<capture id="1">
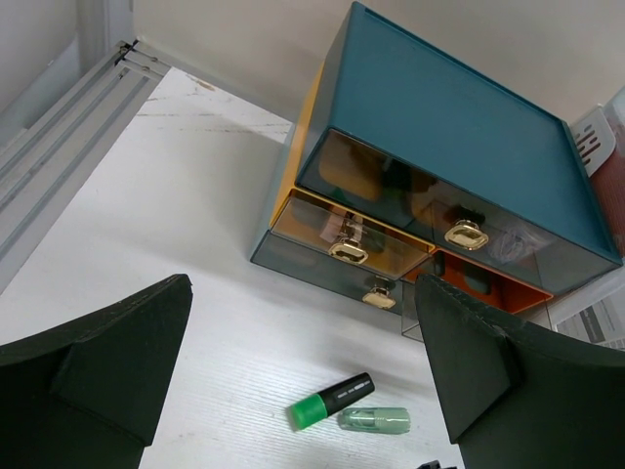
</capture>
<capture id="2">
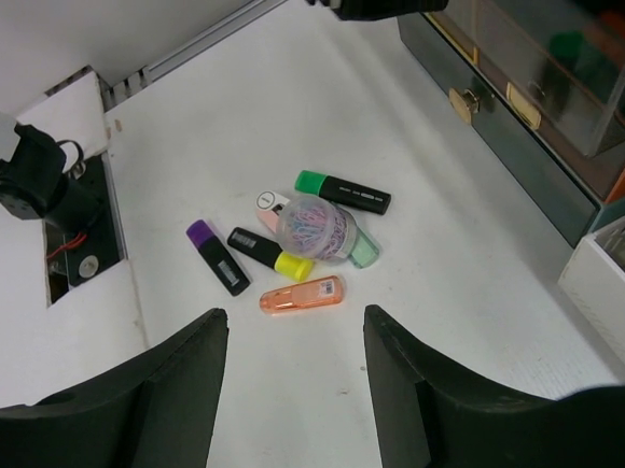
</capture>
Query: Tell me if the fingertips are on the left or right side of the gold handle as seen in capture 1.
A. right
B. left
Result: B. left
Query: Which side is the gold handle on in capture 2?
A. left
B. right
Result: B. right
